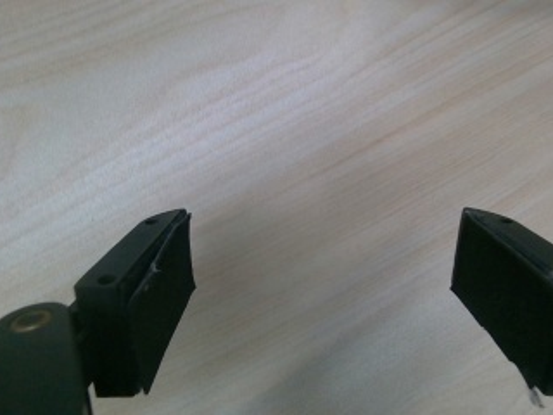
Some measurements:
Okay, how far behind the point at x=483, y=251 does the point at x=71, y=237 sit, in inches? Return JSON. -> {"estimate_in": 1.7}
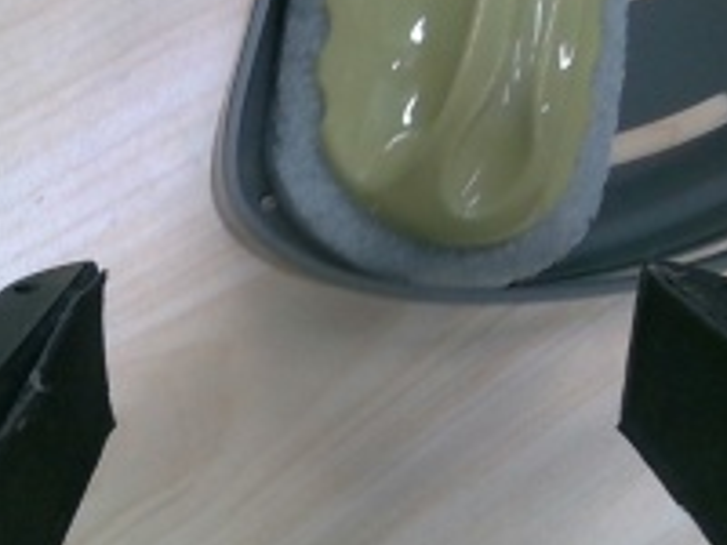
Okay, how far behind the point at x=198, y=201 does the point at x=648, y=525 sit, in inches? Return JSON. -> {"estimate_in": 1.2}
